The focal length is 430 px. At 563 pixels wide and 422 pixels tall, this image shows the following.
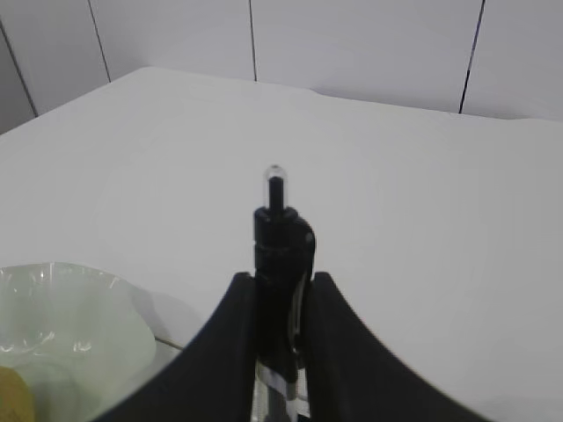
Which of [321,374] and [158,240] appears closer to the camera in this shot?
[321,374]

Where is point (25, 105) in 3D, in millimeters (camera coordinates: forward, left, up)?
(1236, 733, 254)

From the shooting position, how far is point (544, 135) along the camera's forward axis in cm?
66.0

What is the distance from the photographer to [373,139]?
26.39 inches

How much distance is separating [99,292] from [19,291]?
71 millimetres

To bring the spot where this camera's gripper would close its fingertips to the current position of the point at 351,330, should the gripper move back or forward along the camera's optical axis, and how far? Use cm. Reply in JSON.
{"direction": "back", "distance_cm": 3.5}

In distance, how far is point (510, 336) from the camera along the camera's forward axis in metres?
0.366

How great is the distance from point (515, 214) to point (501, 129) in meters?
0.231

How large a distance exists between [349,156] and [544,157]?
27.0cm

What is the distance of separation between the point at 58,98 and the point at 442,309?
116.3 centimetres

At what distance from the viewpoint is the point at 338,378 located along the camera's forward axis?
0.071 metres

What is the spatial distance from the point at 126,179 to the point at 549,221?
1.741 ft

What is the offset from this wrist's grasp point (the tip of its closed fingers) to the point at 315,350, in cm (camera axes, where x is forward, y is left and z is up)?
(-2.7, -0.8, -0.9)

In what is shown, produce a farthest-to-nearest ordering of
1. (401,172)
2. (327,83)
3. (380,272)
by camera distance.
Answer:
(327,83)
(401,172)
(380,272)

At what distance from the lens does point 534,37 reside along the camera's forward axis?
66.4 cm

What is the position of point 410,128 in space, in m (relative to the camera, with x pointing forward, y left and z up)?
(0.697, -0.205, 0.106)

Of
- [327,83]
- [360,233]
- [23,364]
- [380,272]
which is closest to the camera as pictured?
[23,364]

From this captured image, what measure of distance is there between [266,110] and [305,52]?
0.145 metres

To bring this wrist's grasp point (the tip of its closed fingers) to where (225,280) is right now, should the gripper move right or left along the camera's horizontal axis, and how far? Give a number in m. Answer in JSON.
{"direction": "left", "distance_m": 0.057}

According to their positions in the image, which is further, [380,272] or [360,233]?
[360,233]

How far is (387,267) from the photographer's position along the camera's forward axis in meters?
0.439

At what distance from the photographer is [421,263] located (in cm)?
44.3

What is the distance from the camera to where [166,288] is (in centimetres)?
42.7

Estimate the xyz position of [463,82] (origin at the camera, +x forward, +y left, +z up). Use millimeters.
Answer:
(738, -305, 191)

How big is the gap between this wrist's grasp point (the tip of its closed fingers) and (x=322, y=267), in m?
0.328

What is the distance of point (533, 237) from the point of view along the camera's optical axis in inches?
18.51

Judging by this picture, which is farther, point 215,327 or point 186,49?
point 186,49
